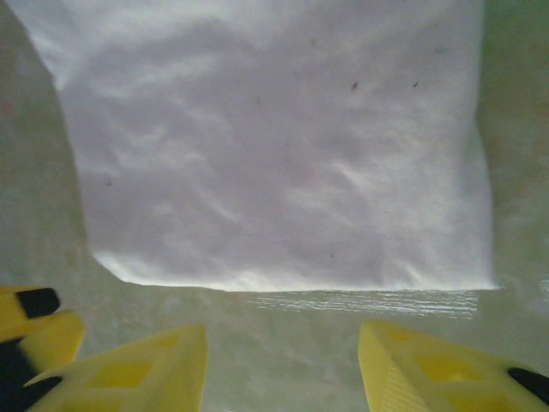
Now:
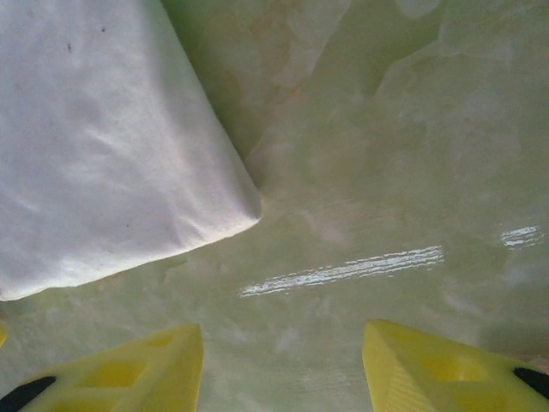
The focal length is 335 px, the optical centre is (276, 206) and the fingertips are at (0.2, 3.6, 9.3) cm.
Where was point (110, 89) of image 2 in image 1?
[386, 135]
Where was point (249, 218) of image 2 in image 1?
[489, 284]
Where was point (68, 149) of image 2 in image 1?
[301, 174]
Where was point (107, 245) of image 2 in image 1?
[303, 269]
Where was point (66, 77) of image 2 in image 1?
[333, 110]
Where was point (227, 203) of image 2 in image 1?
[475, 267]
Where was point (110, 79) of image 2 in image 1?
[392, 127]
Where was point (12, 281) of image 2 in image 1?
[166, 274]
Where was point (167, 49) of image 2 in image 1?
[473, 116]
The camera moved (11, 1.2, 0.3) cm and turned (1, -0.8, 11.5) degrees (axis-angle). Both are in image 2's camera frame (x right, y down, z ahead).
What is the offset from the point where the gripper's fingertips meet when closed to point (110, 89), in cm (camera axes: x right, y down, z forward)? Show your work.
Same point in image 1: (386, 135)
Lens distortion: small
Without the rotation = (386, 135) rotated by (-1, 0.8, -11.5) degrees = (375, 120)
Parallax in x = 375 - 110 = 265 px
Pixels from centre = 375 - 276 = 99 px
Depth = (focal length · move right - pixels from centre · move ahead) / parallax = (335 · 11 - 99 · 0.3) / 265 = (3685 - 29.7) / 265 = 3655.3 / 265 = 13.8 cm
Right of the camera = (x - centre x) · depth / focal length = (110 - 276) · 13.8 / 335 = -6.8 cm
Down from the camera = (y - centre y) · depth / focal length = (89 - 206) · 13.8 / 335 = -4.8 cm
Offset = (right, down, depth) - fingertips = (-6.8, -4.8, 13.8) - (0.2, 3.6, 9.3) = (-7.0, -8.4, 4.5) cm
Between the fingers? no
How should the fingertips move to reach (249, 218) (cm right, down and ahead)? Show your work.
Same point in image 1: (489, 284)
Lens distortion: small
Without the rotation = (489, 284) rotated by (-1, 0.8, -11.5) degrees = (508, 246)
Parallax in x = 508 - 249 = 259 px
Pixels from centre = 508 - 276 = 232 px
Depth = (focal length · move right - pixels from centre · move ahead) / parallax = (335 · 11 - 232 · 0.3) / 259 = (3685 - 69.6) / 259 = 3615.4 / 259 = 14.0 cm
Right of the camera = (x - centre x) · depth / focal length = (249 - 276) · 14.0 / 335 = -1.1 cm
Down from the camera = (y - centre y) · depth / focal length = (218 - 206) · 14.0 / 335 = 0.5 cm
Offset = (right, down, depth) - fingertips = (-1.1, 0.5, 14.0) - (0.2, 3.6, 9.3) = (-1.3, -3.1, 4.7) cm
Between the fingers? no
